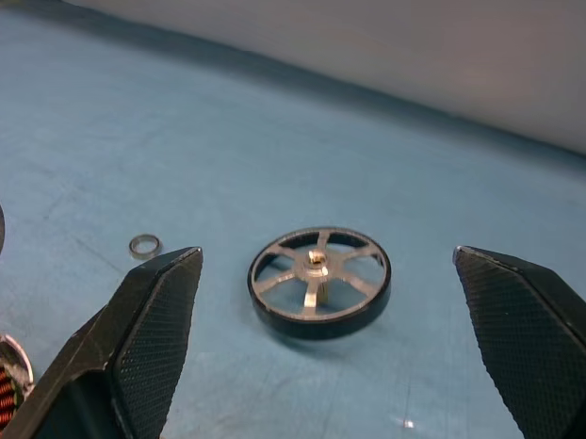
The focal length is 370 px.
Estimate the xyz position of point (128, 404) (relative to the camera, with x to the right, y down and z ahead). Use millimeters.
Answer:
(-28, 31, 62)

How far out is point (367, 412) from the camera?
7.31 inches

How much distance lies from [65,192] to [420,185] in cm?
29.4

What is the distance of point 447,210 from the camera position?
0.311 metres

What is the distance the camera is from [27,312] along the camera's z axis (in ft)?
0.669

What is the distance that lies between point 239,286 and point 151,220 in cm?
8.7

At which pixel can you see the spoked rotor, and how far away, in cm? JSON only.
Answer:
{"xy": [318, 282], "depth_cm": 21.0}

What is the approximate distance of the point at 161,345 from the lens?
0.074m

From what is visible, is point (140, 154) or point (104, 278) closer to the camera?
point (104, 278)

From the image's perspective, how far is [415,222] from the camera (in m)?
0.296

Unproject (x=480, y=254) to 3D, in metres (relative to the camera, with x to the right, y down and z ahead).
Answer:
(0.046, 0.009, 0.091)

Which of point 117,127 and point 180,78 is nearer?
point 117,127

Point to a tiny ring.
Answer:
(143, 245)

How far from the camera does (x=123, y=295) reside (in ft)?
0.235

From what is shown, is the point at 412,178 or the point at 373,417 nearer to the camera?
the point at 373,417

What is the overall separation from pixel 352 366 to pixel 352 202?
143 millimetres

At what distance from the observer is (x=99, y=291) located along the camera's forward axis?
0.718ft

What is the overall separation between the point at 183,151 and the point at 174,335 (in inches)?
10.94

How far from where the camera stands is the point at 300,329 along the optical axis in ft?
0.645
